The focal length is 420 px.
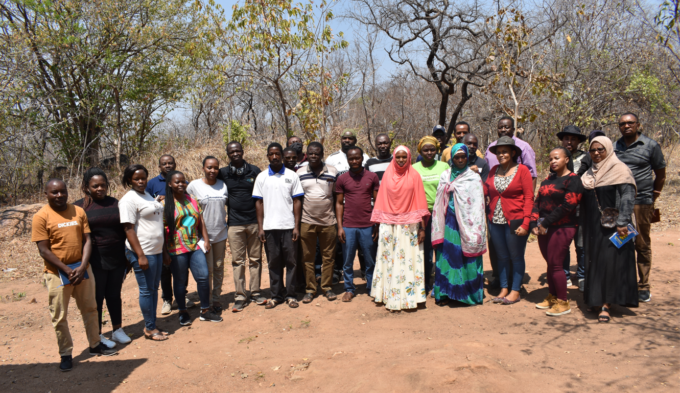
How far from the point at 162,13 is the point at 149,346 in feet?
33.1

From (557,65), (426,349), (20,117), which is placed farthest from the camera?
(557,65)

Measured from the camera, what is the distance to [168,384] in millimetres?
3490

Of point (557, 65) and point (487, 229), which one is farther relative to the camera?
point (557, 65)

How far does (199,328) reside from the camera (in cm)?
471

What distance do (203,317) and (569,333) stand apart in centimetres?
388

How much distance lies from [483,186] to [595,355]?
2.02 meters

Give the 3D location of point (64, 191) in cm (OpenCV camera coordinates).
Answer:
(-247, -5, 375)

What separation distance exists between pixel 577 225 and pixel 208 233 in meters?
4.00

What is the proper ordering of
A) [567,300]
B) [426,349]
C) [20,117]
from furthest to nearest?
[20,117] > [567,300] > [426,349]

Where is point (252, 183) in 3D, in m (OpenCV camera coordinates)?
(-1.07, -0.16, 5.07)

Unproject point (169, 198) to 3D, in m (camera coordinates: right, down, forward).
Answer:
(-1.84, 0.02, 4.49)

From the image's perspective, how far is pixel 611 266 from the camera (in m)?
4.11

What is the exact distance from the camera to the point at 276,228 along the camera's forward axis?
16.0ft

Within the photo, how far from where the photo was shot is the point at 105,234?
13.3 feet

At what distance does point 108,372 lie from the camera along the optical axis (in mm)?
3738

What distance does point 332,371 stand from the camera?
136 inches

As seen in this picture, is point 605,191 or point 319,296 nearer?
point 605,191

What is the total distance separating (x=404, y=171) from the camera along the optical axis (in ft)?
15.5

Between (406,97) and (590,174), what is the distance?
57.3 feet

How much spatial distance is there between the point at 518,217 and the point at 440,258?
38.3 inches

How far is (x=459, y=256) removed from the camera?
4738 millimetres

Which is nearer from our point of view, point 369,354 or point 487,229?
point 369,354
